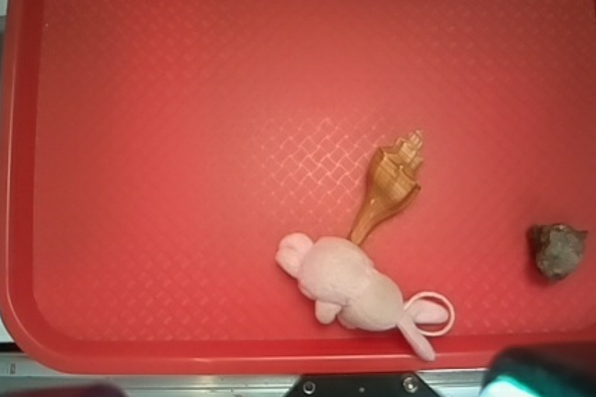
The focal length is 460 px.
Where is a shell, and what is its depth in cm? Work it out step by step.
Location: (391, 186)
Endpoints: (366, 182), (415, 196)
Span in the image = sqrt((415 - 366)**2 + (196 - 182)**2) = 51 px
Actual span ~ 2.9 cm
Distance = focal length * actual span / span in the image = 460 * 2.9 / 51 = 26.2 cm
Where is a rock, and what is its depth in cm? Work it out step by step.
Location: (558, 249)
Endpoints: (557, 224), (557, 281)
Span in the image = 281 - 224 = 57 px
Actual span ~ 3.3 cm
Distance = focal length * actual span / span in the image = 460 * 3.3 / 57 = 26.6 cm
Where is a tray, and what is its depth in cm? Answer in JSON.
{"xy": [28, 161], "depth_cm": 28.1}
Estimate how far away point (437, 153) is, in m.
0.290
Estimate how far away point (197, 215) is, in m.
0.284
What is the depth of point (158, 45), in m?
0.290
